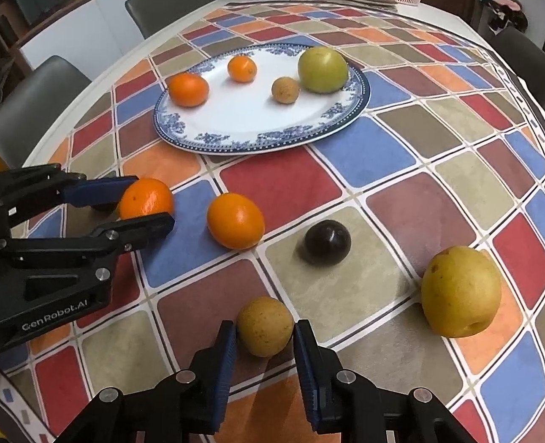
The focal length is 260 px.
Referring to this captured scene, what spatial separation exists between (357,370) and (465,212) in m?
0.141

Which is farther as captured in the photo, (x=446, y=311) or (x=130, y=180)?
(x=130, y=180)

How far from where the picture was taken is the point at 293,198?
17.5 cm

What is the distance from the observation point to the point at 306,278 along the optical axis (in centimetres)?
14.7

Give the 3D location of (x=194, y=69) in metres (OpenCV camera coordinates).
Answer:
(-0.095, -0.196, 0.278)

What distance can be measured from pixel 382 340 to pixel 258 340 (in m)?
0.071

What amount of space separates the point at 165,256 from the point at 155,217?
0.112 feet

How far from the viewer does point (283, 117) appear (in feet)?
0.709

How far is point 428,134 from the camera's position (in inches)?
7.88

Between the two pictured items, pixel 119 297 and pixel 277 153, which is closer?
pixel 119 297

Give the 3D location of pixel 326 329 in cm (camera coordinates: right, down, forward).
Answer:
(3.0, 5.8, 13.1)

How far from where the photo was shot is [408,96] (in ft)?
0.762

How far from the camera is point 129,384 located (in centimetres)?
12.2

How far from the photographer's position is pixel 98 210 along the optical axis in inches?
7.35

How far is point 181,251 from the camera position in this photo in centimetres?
16.4

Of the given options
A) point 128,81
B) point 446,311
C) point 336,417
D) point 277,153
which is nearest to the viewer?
point 336,417

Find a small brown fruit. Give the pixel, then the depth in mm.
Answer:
(265, 326), 105 mm
